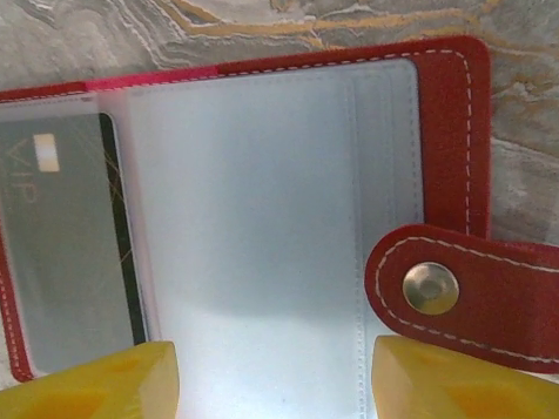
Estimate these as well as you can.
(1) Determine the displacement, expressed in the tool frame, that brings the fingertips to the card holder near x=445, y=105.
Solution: Right 3.3 cm, up 4.8 cm, forward 1.9 cm.
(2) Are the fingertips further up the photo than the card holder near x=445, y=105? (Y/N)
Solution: N.
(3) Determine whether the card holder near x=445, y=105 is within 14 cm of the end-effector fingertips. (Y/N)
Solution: Y.
